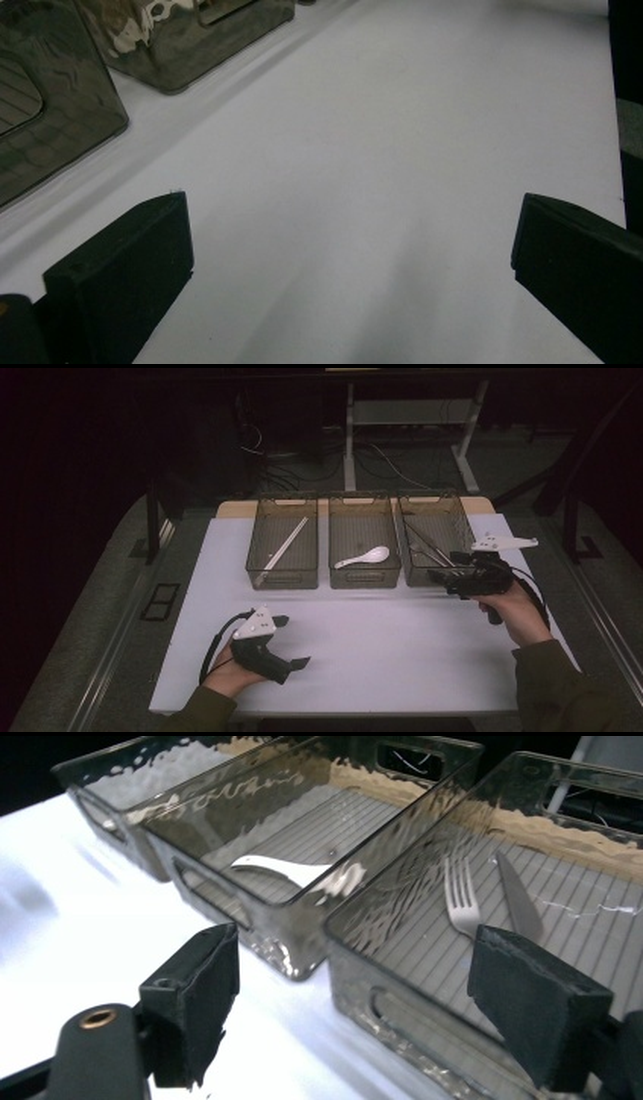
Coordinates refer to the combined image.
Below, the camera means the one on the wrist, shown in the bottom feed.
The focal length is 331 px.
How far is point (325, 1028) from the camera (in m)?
0.204
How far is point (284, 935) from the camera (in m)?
0.193
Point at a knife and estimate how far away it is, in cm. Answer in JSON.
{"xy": [520, 904], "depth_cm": 25.5}
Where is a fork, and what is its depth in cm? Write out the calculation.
Pixel: (461, 904)
Opposite edges: (446, 900), (474, 893)
Span in the image = √((474 − 446)² + (900 − 893)²) = 29 px
Actual span ≈ 2.4 cm
Distance from the camera = focal length × actual span / span in the image = 331 × 2.4 / 29 = 27.4 cm
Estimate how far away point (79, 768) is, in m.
0.343
